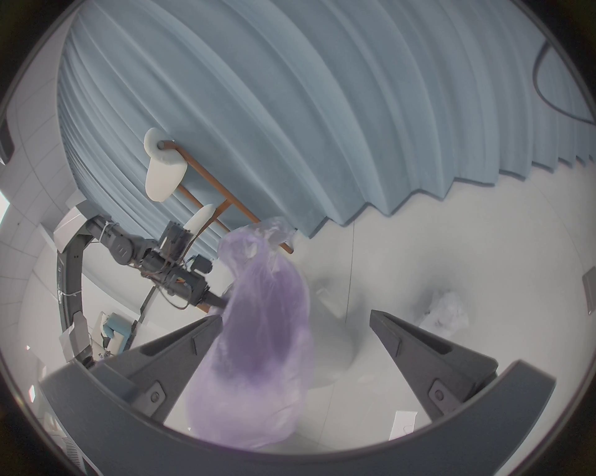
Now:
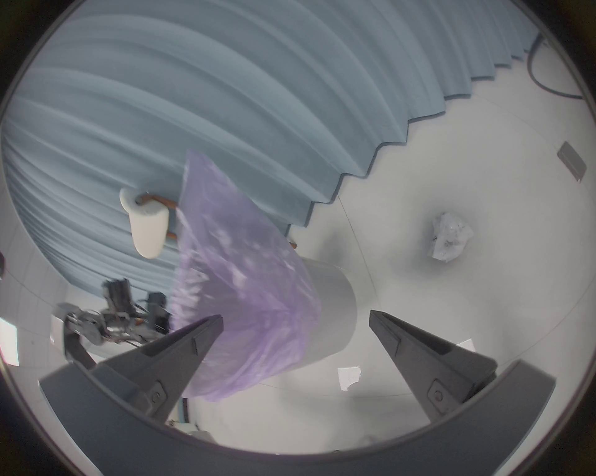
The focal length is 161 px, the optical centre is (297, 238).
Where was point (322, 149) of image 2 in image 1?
[357, 169]
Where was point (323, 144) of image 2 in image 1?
[360, 166]
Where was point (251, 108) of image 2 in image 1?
[303, 101]
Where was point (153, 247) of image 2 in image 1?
[162, 193]
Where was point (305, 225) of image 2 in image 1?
[310, 237]
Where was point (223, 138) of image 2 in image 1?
[264, 118]
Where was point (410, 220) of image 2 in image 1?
[412, 280]
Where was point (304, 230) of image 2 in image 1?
[307, 241]
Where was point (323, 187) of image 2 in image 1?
[343, 207]
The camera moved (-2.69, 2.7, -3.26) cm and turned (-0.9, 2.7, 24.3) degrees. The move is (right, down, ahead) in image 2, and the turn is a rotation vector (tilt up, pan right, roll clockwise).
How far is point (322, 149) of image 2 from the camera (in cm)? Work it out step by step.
In image 1: (357, 169)
Lens distortion: too large to triangulate
Depth ≈ 56.8 cm
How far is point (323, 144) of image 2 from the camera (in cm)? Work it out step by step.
In image 1: (360, 166)
Lens distortion: too large to triangulate
Depth ≈ 53.4 cm
